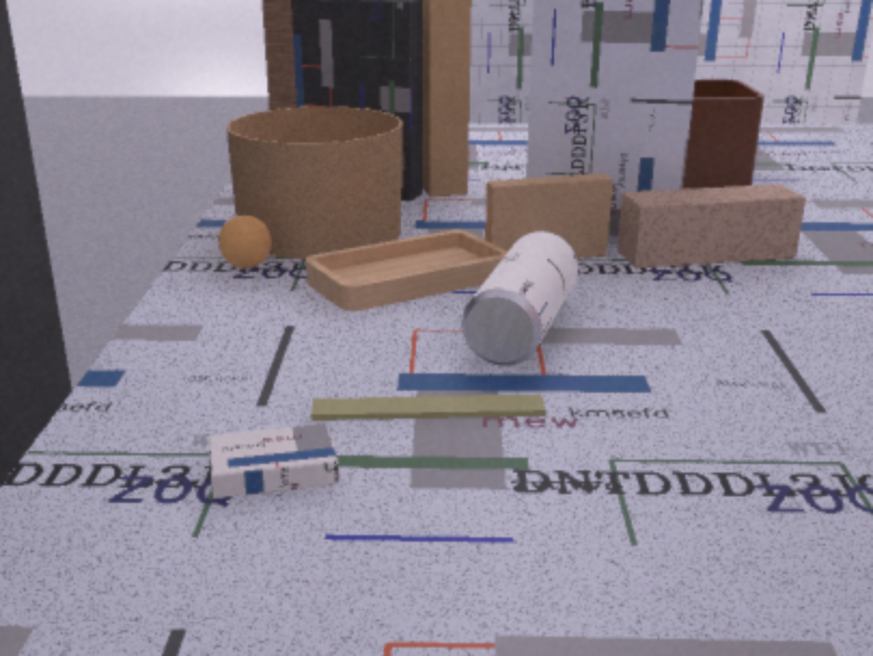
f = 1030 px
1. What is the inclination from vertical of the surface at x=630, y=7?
0 degrees.
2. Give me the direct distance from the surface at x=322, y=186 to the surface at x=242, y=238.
79 mm.
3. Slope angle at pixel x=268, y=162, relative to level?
89 degrees.
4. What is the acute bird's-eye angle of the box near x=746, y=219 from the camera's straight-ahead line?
79 degrees.
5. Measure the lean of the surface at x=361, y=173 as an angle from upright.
1 degree.
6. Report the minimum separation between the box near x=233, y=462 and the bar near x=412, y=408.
30 mm.
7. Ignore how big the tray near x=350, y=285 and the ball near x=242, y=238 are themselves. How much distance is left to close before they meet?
42 mm.
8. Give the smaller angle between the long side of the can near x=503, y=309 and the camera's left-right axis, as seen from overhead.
73 degrees.
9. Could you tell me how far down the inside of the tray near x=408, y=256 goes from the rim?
13 mm.
